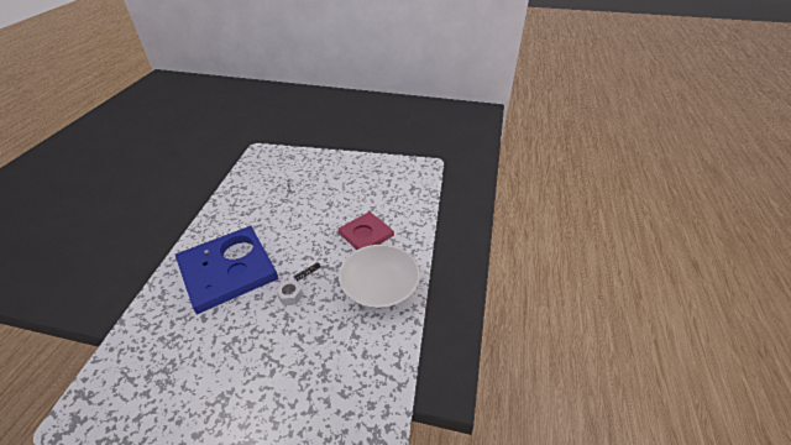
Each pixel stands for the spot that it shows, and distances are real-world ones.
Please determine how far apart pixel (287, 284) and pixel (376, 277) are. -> approximately 5.2 inches
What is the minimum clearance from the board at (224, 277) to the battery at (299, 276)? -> approximately 0.9 inches
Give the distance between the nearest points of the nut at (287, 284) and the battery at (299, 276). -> approximately 0.3 inches
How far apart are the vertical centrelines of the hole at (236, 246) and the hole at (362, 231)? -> approximately 8.0 inches
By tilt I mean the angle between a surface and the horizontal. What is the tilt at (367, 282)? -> approximately 0°
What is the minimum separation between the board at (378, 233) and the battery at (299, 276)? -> approximately 2.5 inches
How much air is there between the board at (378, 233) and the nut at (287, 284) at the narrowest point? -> approximately 4.4 inches
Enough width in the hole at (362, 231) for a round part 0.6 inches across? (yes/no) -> yes
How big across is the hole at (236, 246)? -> approximately 2.0 inches
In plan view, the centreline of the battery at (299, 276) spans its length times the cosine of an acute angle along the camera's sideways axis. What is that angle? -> approximately 40°
